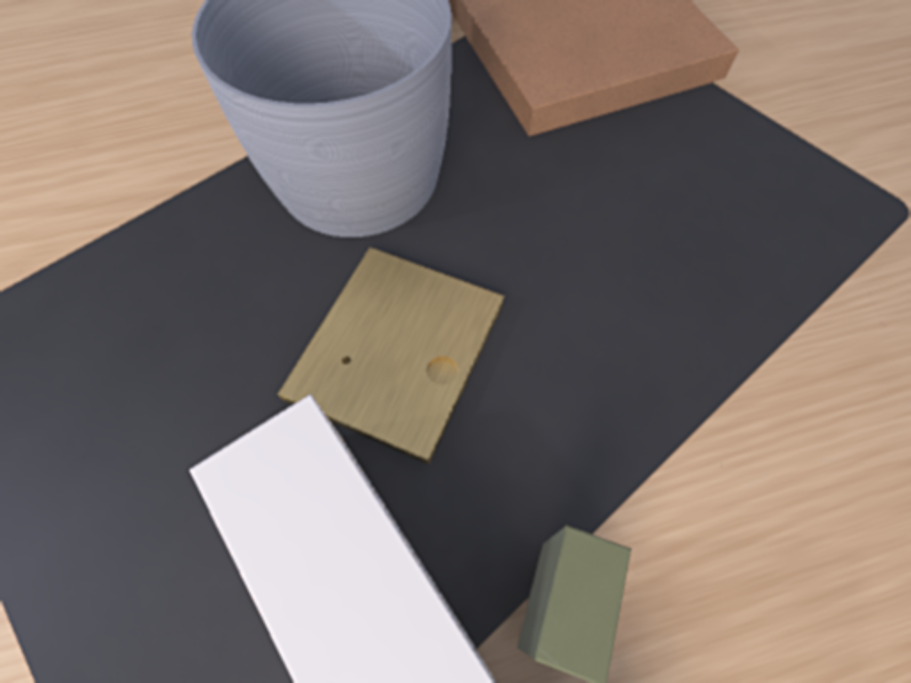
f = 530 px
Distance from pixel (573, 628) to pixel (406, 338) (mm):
178
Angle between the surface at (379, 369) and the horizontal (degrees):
0
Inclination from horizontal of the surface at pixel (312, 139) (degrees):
89
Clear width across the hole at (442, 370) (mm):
18
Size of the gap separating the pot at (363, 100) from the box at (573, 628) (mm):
213
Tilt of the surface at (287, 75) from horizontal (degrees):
83
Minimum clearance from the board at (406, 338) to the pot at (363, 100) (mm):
15
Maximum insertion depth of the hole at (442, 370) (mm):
6
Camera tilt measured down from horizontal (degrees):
63
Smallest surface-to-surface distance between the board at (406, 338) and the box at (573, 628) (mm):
73
